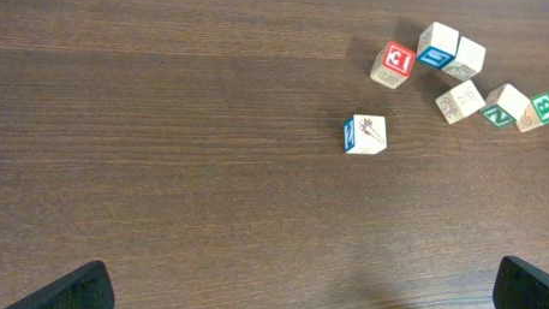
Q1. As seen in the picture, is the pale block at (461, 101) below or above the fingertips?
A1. above

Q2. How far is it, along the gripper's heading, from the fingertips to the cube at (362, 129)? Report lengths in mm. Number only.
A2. 254

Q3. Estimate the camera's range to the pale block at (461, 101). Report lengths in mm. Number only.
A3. 390

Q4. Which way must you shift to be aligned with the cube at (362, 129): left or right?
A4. right

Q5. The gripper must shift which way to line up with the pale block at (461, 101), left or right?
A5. right

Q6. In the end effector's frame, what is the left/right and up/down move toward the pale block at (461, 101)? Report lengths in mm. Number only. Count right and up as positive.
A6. (156, -62)

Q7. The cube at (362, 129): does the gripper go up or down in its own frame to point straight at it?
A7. down

